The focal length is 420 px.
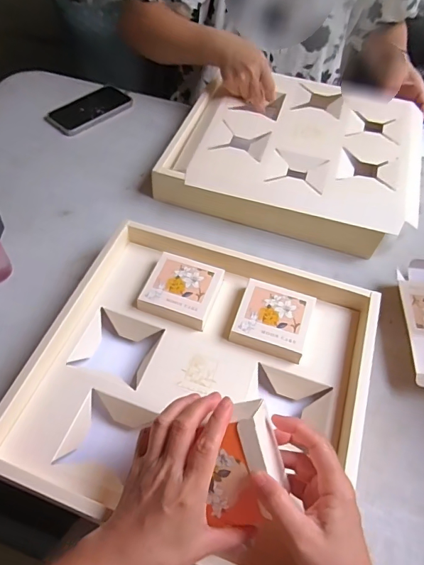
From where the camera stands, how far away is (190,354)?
479 millimetres

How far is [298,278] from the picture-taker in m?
0.583

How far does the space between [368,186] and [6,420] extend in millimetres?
579

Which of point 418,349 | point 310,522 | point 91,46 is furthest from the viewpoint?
point 91,46

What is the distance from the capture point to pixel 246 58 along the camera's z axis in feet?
2.370

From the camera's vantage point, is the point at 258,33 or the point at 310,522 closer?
the point at 310,522

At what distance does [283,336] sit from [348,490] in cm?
19.3

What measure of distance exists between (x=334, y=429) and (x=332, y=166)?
417 mm

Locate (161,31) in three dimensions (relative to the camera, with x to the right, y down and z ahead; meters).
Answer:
(-0.093, -0.450, 0.774)

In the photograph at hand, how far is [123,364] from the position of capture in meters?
0.509

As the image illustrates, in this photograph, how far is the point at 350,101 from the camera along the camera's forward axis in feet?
2.682

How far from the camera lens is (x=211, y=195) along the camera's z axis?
0.653 metres

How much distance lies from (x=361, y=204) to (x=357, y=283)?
11.8 cm

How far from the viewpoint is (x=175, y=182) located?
64.9cm

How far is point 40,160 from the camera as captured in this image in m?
0.727

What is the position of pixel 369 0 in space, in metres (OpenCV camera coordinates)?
(0.312, -0.562, 0.896)

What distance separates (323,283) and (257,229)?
16.1cm

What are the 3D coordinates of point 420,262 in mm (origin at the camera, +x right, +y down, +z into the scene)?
(297, -27, 624)

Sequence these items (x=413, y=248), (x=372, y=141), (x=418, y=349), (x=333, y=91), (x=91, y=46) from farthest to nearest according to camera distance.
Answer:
1. (x=91, y=46)
2. (x=333, y=91)
3. (x=372, y=141)
4. (x=413, y=248)
5. (x=418, y=349)

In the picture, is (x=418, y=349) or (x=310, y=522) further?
(x=418, y=349)

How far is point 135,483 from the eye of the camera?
325mm

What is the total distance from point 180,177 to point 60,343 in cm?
32.0
